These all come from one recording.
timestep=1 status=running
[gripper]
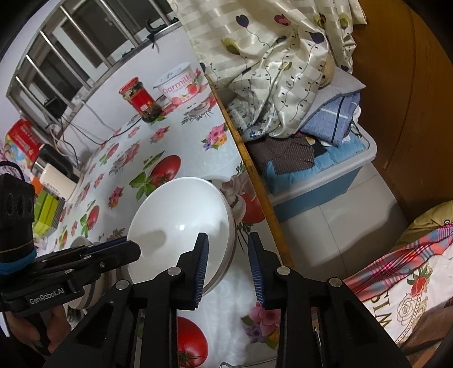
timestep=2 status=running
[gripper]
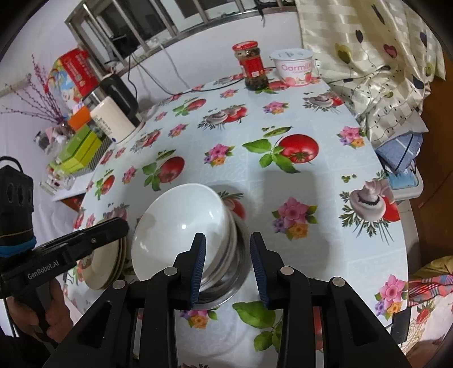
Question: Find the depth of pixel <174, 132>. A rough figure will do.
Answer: Approximately 0.42 m.

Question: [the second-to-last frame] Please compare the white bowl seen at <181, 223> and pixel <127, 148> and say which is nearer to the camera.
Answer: The white bowl seen at <181, 223>.

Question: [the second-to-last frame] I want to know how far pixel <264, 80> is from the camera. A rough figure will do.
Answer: Approximately 0.39 m.

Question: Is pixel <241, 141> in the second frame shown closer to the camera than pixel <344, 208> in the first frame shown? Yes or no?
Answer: Yes.

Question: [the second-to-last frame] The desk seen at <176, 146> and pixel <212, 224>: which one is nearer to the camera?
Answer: Pixel <212, 224>.

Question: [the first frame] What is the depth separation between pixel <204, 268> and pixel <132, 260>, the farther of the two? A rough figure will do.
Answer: Approximately 0.03 m.

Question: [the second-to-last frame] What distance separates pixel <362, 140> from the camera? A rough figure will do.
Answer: Approximately 0.47 m.

